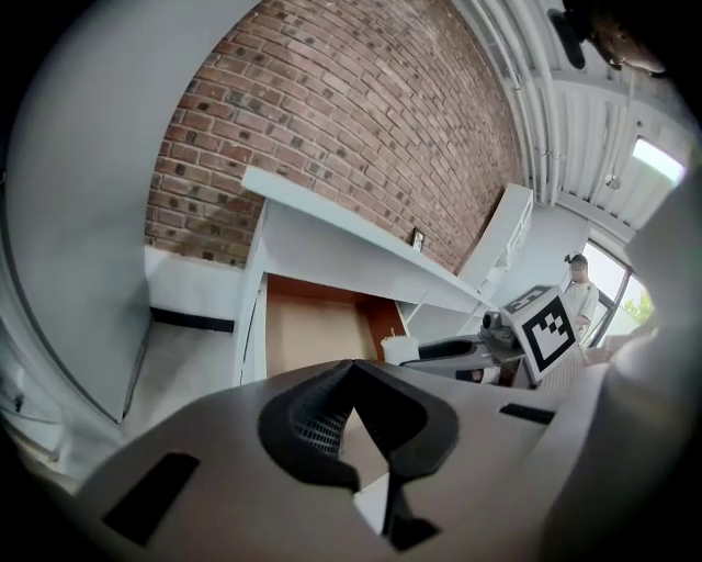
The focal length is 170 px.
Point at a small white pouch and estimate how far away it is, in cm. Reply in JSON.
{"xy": [398, 349], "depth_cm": 17.7}
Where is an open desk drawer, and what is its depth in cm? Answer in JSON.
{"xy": [313, 335], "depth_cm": 31.4}
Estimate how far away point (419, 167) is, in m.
0.74
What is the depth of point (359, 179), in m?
0.66
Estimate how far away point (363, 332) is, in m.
0.40
